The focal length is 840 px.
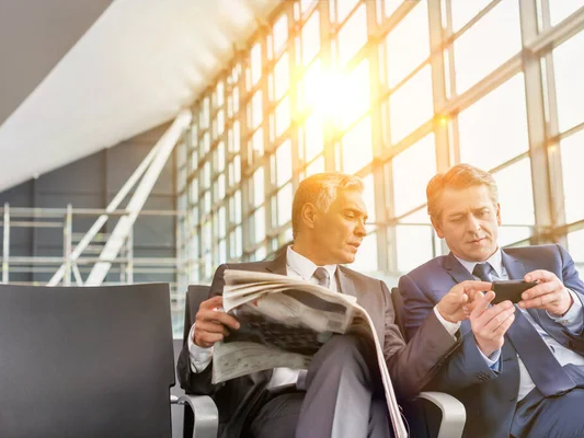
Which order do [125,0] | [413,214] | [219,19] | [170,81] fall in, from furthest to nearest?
[170,81] > [219,19] > [125,0] > [413,214]

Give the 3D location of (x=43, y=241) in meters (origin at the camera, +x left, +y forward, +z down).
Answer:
(5.29, 17.88, 0.48)

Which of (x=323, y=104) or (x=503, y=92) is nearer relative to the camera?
(x=503, y=92)

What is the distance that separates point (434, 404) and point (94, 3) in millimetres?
7563

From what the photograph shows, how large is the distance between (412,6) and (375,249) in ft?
8.60

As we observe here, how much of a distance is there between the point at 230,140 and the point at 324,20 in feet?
16.2

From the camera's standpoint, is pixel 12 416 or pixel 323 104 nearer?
pixel 12 416

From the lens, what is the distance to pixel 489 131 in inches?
284

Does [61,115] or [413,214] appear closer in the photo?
[413,214]

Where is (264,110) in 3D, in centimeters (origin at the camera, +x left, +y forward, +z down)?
(44, 1339, -173)

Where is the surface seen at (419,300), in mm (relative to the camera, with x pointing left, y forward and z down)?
(-347, 2305, 223)

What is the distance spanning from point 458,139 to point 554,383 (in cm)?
581

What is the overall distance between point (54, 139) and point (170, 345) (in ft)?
44.7

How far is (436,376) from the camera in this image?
2.05 metres

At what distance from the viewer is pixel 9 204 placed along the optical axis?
1803 centimetres

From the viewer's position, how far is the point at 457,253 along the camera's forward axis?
2341 mm

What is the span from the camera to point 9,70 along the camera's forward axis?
30.9 ft

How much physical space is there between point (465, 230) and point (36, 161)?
1542 centimetres

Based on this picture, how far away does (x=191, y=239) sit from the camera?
58.8 ft

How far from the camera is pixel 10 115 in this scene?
1094 centimetres

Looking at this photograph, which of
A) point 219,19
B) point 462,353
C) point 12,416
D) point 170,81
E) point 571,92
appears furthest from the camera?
point 170,81

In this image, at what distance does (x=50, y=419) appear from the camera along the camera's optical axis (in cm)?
245

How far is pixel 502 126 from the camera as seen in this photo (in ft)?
23.0
